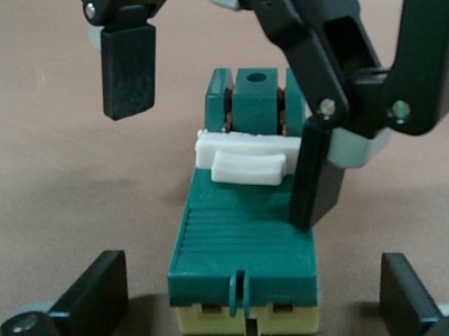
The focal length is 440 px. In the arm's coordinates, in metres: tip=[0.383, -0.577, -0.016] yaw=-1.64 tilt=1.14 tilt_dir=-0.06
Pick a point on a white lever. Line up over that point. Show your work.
White lever: pixel (245, 159)
Where the gripper would land: (255, 277)
Error right in the picture ≈ 0.000 m
Error up in the picture ≈ 0.004 m
Picture right, in the arm's axes = (cos(yaw), sin(yaw)) = (cos(-1.64), sin(-1.64)) = (-0.069, -0.998)
Picture up, in the arm's axes = (-sin(yaw), cos(yaw)) = (0.998, -0.069)
Move = error right * picture right + error up * picture up = 0.000 * (-0.069, -0.998) + 0.004 * (0.998, -0.069) = (0.004, 0.000) m
New position = tip + move = (0.383, -0.577) + (0.004, 0.000) = (0.387, -0.577) m
Length of the move = sqrt(0.004^2 + 0.000^2) = 0.004 m
Lined up already (within 0.02 m)? 0.004 < 0.02, so yes
